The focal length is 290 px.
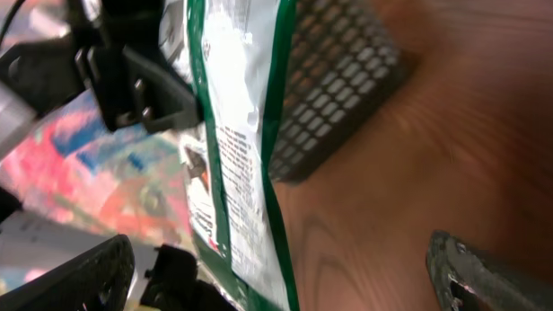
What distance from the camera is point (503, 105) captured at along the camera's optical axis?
34.4cm

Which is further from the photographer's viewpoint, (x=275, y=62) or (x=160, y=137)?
(x=160, y=137)

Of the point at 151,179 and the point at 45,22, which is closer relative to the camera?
the point at 45,22

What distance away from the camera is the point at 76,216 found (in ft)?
3.39

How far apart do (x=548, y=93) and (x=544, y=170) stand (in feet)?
0.33

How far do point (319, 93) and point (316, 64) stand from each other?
50 mm

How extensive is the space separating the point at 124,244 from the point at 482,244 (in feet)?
1.00

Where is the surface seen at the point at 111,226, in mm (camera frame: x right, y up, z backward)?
(-607, -260, -1067)

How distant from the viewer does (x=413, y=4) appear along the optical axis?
0.71m

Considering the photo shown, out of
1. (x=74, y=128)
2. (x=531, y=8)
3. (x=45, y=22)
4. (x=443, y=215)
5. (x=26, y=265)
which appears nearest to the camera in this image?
(x=443, y=215)

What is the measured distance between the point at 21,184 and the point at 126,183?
334 millimetres

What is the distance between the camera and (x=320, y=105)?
20.27 inches

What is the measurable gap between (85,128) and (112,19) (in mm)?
859

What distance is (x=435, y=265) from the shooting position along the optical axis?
0.302ft

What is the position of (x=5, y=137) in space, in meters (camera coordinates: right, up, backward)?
(-0.270, 0.018, -0.286)

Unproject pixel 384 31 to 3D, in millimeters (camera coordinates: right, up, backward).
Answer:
(185, 211, -494)

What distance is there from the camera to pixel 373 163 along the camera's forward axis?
1.521 feet

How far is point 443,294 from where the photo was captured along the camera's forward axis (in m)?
0.09

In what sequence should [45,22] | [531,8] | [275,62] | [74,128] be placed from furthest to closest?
[74,128], [45,22], [531,8], [275,62]

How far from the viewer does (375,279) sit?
0.34 metres

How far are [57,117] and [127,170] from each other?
25.7 centimetres

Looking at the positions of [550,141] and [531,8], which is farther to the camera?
[531,8]

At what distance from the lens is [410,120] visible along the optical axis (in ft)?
1.50
